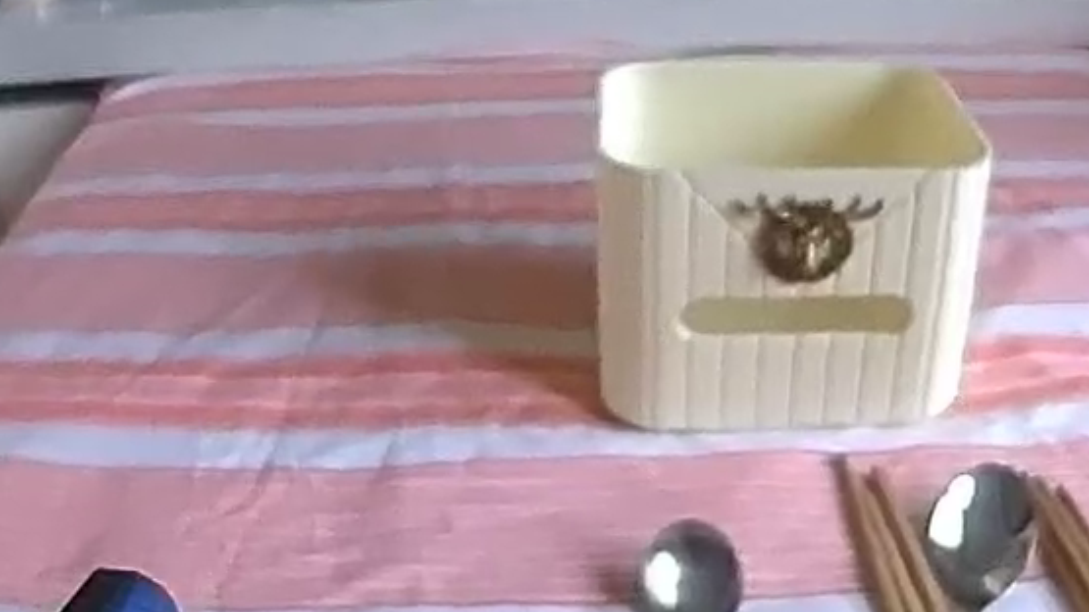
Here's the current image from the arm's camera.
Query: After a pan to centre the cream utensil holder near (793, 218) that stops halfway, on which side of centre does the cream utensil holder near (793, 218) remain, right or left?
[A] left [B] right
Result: [B]
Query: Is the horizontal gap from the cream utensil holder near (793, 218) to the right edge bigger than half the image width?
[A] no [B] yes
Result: [A]
